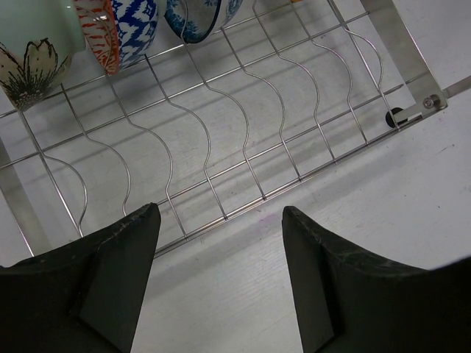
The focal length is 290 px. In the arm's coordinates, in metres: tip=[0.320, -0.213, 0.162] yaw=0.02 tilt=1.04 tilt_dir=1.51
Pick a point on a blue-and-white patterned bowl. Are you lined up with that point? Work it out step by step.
Blue-and-white patterned bowl: at (208, 15)
Spot straight below the gripper: (204, 217)
Gap right in the image ≈ -0.005 m
Gap up in the image ≈ 0.163 m
Image right, in the arm's axes = (cos(yaw), sin(yaw)) = (cos(0.02), sin(0.02)) = (1.000, 0.020)
Image up, in the arm's axes = (-sin(yaw), cos(yaw)) = (-0.020, 1.000)
Move = gap right × image right + gap up × image up = -0.005 × (1.000, 0.020) + 0.163 × (-0.020, 1.000) = (-0.008, 0.163) m
Target = tip + move = (0.320, -0.213) + (-0.008, 0.163) = (0.312, -0.050) m
Distance to move = √((-0.008)² + 0.163²) = 0.163 m
Lined up (within 0.02 m)? 0.163 ≥ 0.02, so no
